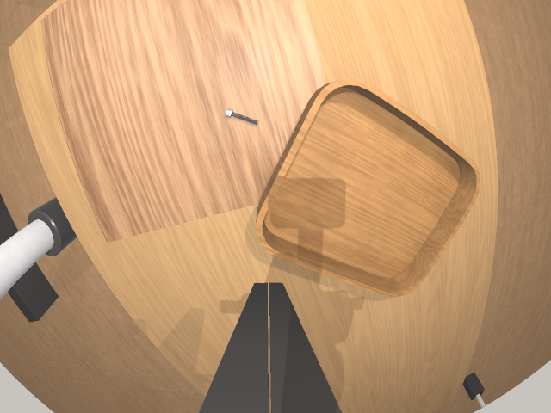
depth of the bolt @ (239, 116)
Answer in mm. A rough figure will do.
304 mm.

Which of these two is further from the camera: the spot at (549, 231), the spot at (157, 259)?
The spot at (549, 231) is further.

How far away from the viewer does the tray @ (366, 191) sit in mm? A rough figure will do.
About 346 mm.

Compute the norm of the vector from the bolt @ (239, 116) to the tray @ (366, 191). Answer in mm. A rough figure will do.
Around 189 mm.

The spot at (489, 277) is how far from the camera in mm? A rough figure will do.
Estimated at 423 mm.

